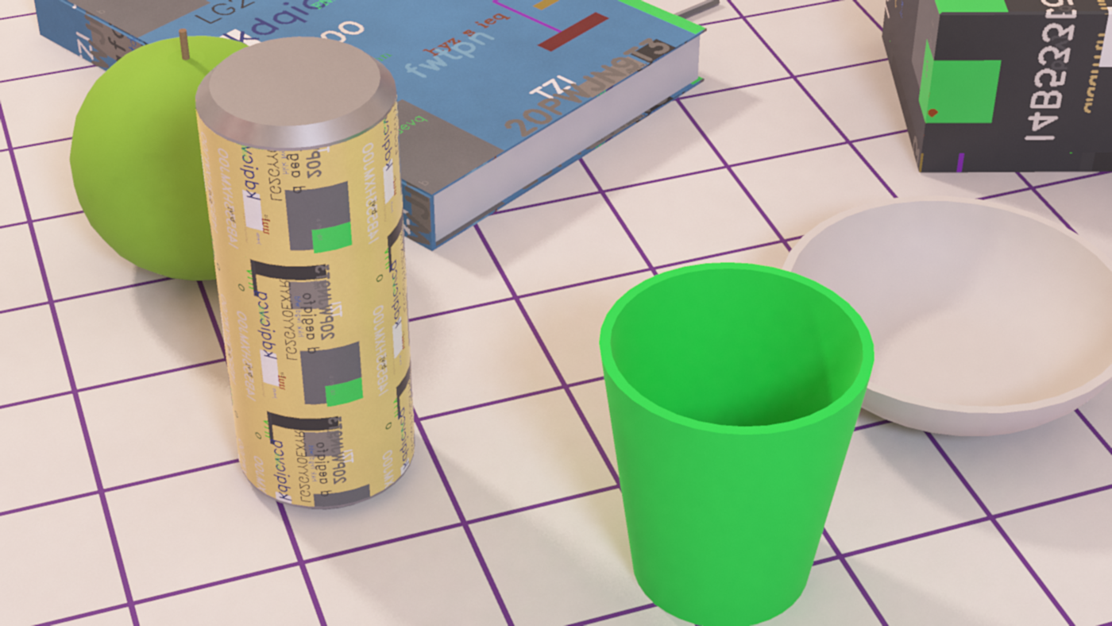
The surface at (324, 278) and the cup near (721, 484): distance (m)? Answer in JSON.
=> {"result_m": 0.120}
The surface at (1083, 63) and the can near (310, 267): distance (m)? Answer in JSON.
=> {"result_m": 0.312}
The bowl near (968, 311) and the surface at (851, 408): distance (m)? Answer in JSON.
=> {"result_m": 0.165}
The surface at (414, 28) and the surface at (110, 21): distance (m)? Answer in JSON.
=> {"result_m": 0.116}
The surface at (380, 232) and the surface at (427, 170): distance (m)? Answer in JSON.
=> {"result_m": 0.155}
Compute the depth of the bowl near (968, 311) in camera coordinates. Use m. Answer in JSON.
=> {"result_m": 0.678}
